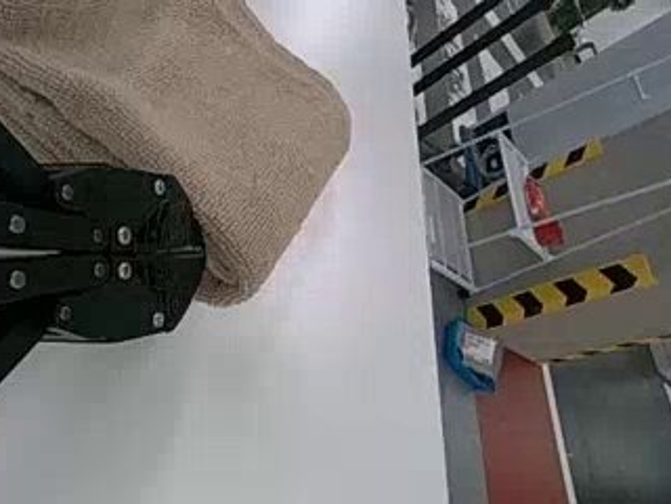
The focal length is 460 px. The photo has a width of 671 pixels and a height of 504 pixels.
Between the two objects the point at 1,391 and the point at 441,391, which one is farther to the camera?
the point at 441,391

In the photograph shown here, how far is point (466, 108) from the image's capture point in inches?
81.30

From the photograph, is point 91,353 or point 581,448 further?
point 581,448

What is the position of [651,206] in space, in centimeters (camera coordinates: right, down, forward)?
(125.4, -17.9, 173.7)

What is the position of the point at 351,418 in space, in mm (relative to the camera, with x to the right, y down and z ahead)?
(10, 106, 289)

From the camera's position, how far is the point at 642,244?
1709 mm

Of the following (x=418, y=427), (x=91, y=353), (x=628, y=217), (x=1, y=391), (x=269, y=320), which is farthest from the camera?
(x=628, y=217)

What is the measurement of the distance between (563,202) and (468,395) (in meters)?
0.979

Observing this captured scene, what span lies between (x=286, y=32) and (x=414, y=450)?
0.355m

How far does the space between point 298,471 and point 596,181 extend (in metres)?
2.121

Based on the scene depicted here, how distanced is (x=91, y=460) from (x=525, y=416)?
2533 mm

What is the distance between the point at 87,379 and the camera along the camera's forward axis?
7.58 inches

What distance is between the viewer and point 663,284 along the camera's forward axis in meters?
1.732

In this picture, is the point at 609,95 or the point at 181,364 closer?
the point at 181,364

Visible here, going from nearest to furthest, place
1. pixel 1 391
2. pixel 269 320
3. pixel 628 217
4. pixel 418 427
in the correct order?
pixel 1 391
pixel 269 320
pixel 418 427
pixel 628 217

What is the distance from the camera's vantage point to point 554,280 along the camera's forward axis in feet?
6.280

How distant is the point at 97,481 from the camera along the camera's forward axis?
0.182 metres

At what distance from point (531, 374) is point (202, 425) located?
8.903ft

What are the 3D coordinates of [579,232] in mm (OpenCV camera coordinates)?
(1054, -86, 1906)

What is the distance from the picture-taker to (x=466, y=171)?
2.552 metres

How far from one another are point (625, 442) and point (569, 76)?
2832 mm

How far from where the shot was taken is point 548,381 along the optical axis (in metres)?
2.700

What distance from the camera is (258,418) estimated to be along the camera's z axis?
0.797ft
